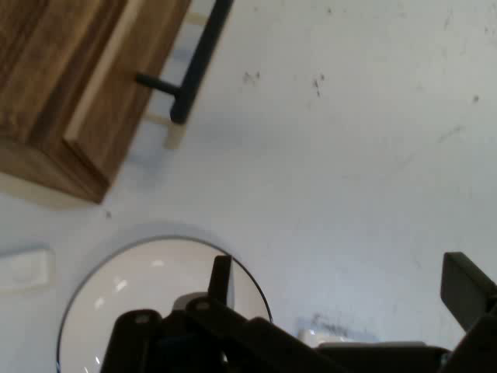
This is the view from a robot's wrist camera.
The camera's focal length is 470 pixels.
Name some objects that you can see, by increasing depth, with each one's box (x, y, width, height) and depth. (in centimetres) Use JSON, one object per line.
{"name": "wooden drawer box", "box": [0, 0, 189, 202], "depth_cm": 35.9}
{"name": "white plastic object", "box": [299, 329, 53, 19], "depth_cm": 42.6}
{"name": "white plate", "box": [57, 238, 213, 135], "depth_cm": 44.0}
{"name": "white plastic object", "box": [0, 248, 54, 45], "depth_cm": 44.3}

